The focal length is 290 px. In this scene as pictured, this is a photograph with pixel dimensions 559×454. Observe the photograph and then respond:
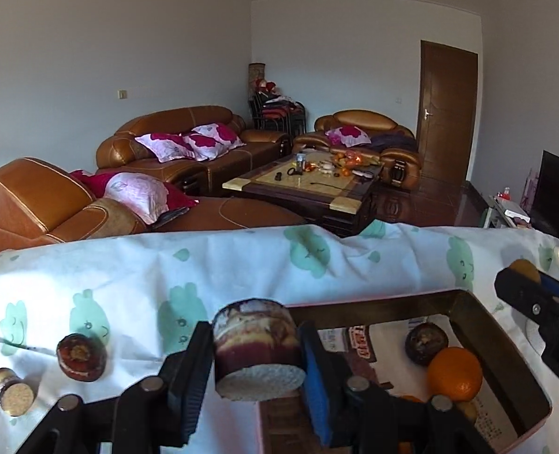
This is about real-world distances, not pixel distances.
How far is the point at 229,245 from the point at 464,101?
455.4 centimetres

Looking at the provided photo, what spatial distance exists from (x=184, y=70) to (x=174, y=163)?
1.67 metres

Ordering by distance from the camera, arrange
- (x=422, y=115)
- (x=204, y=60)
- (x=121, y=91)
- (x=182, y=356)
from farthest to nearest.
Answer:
(x=422, y=115), (x=204, y=60), (x=121, y=91), (x=182, y=356)

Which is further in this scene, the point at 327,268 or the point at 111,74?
the point at 111,74

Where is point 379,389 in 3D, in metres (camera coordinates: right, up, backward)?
(0.031, -0.047, -0.071)

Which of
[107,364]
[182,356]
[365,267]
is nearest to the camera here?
[182,356]

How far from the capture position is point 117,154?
2037 millimetres

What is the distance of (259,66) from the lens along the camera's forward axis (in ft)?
13.39

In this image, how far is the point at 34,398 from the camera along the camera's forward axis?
0.13 meters

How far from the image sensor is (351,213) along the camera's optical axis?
1364 mm

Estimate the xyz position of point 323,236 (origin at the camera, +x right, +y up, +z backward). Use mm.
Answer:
(42, -8, -271)

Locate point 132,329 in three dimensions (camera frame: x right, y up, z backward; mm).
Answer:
(-120, -82, -201)

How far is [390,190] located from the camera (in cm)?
320.5

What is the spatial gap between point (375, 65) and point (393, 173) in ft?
5.94

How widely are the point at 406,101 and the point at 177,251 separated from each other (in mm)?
4328

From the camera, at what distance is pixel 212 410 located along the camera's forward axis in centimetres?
15.4

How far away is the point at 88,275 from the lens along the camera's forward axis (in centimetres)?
20.8

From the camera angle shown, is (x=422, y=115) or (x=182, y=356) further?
(x=422, y=115)

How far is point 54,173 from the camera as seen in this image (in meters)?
0.88

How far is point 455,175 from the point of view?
376.1 cm

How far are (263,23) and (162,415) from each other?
5.01 meters

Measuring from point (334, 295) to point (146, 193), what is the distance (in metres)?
1.14

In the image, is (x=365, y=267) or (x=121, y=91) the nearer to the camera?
(x=365, y=267)
